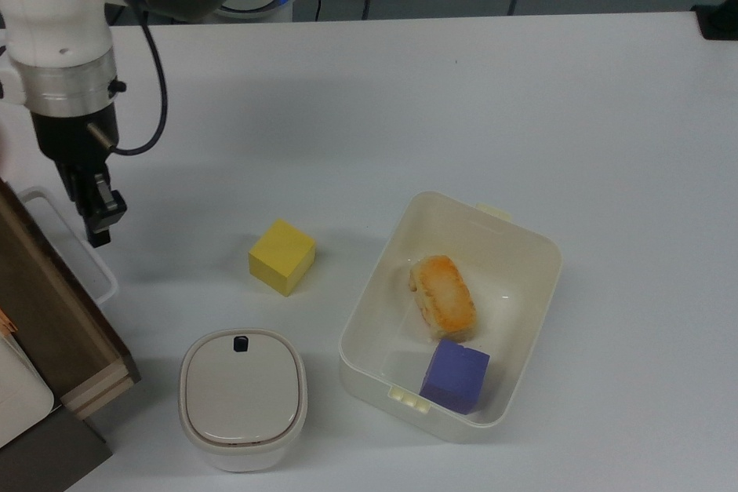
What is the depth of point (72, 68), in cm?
57.0
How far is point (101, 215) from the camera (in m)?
0.663
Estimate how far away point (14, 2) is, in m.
0.528
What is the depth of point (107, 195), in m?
0.666
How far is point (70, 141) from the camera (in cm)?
62.4
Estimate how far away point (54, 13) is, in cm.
53.4
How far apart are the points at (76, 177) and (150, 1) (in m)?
0.178
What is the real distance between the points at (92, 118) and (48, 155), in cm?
5.9
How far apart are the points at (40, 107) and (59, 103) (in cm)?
2.0
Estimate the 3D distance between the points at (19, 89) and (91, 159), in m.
0.086
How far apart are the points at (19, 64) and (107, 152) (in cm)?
11.1
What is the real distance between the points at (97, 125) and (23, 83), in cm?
7.0
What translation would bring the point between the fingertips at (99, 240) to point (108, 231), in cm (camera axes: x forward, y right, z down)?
-1.1, 1.2, -0.9
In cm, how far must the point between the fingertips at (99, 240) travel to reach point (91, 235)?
2.3
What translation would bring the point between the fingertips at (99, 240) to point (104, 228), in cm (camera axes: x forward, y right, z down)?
-2.6, 1.2, -1.1
